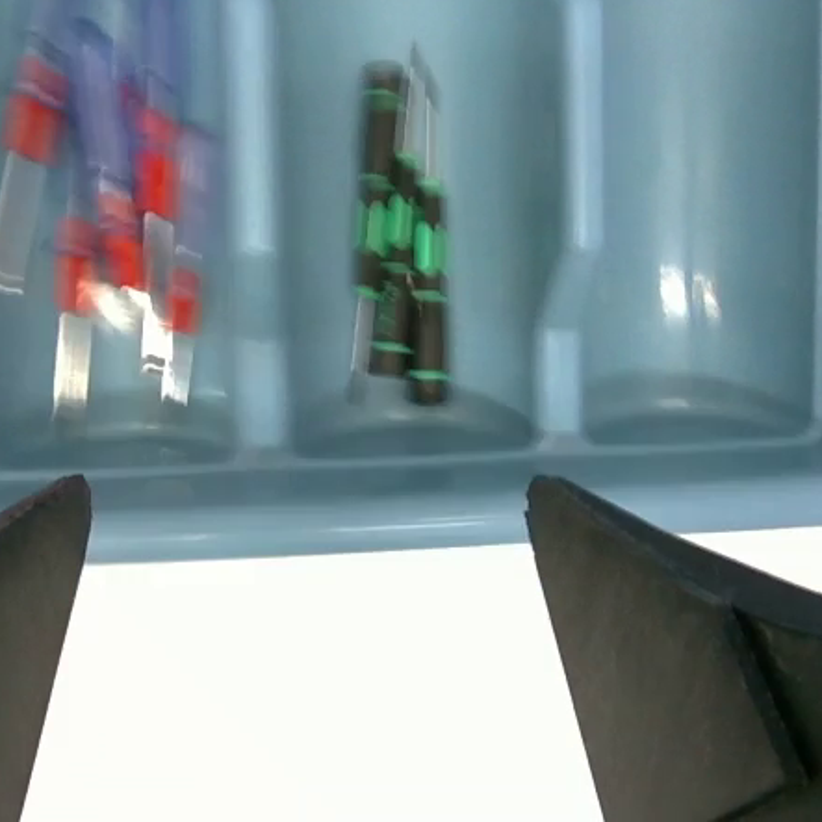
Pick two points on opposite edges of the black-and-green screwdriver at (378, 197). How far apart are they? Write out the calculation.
Physical size ≈ 12.7 cm
Endpoints: (372, 341), (384, 61)
Apparent size = sqrt((384 - 372)^2 + (341 - 61)^2) = 280 px
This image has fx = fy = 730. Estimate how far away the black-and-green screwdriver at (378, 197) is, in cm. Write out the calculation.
Depth = focal length * physical size / apparent size = 730 * 12.7 / 280 = 33.1 cm
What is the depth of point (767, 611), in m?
0.078
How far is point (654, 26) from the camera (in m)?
0.330
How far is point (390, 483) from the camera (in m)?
0.278
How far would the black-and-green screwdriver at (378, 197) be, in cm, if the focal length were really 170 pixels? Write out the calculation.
Depth = focal length * physical size / apparent size = 170 * 12.7 / 280 = 7.7 cm
